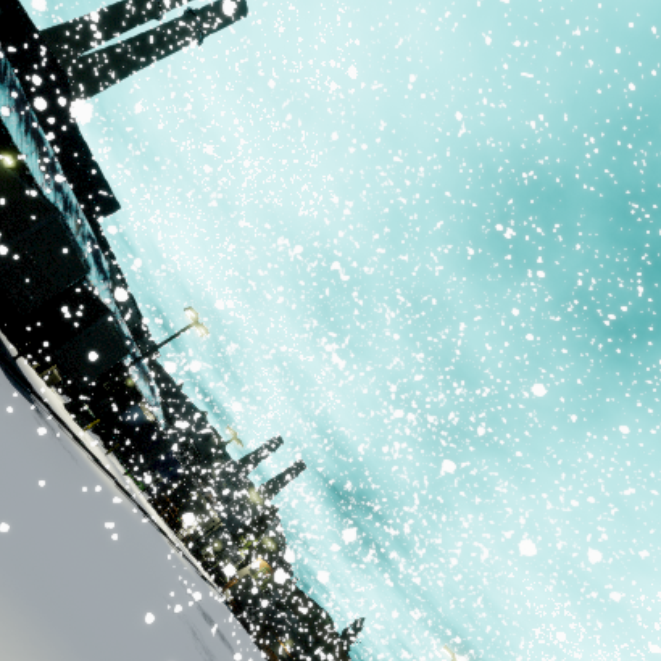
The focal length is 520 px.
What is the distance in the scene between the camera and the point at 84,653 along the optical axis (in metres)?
6.57

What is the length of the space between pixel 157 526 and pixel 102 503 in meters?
19.7

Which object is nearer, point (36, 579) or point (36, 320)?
point (36, 579)

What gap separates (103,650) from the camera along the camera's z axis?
7.40 meters

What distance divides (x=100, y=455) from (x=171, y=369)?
30.7 metres

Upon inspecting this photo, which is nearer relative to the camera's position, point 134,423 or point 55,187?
point 55,187

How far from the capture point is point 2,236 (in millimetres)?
15015

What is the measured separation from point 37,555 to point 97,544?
5629 millimetres

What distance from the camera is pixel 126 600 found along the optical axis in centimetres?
1126

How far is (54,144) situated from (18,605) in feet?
99.7

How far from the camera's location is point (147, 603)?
13401 mm

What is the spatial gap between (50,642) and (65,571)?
9.41 ft

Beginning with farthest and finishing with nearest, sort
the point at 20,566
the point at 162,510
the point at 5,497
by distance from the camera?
the point at 162,510 → the point at 5,497 → the point at 20,566

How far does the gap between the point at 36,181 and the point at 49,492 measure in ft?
59.8

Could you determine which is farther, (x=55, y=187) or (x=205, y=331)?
(x=205, y=331)

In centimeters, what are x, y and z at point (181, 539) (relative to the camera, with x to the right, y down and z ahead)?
(-1650, 2308, 5259)

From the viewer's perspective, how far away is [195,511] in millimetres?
57233

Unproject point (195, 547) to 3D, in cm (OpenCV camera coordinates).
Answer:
(-1554, 2500, 5492)

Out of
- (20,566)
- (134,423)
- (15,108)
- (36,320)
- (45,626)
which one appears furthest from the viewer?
(134,423)

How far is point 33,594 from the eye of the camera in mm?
6321

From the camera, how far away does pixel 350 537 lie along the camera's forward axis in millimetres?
5341

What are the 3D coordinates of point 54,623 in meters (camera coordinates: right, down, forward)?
(-3.86, 4.08, 6.30)

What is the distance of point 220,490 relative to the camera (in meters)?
69.8
